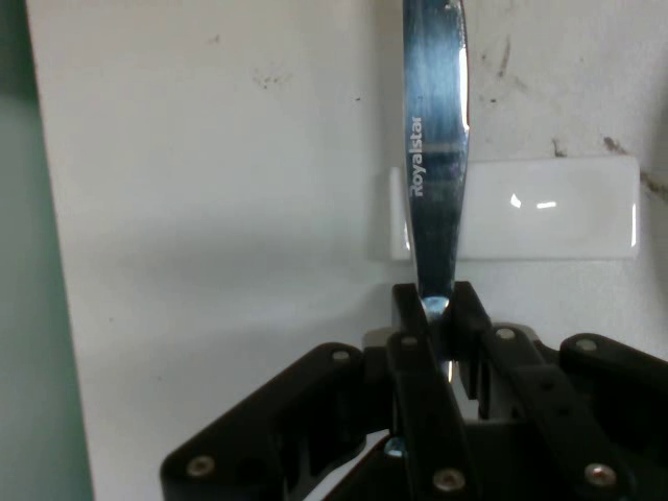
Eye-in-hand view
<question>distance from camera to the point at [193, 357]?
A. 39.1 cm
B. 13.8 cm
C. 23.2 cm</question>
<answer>C</answer>
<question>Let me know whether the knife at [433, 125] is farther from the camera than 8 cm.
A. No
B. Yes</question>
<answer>B</answer>
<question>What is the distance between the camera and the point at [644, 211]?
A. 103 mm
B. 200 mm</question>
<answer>B</answer>
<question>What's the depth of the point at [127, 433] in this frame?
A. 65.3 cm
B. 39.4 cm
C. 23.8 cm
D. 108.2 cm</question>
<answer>C</answer>
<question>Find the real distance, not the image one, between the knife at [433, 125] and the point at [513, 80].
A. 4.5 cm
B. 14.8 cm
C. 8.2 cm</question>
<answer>A</answer>
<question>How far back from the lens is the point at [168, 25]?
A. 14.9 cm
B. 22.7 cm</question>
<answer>B</answer>
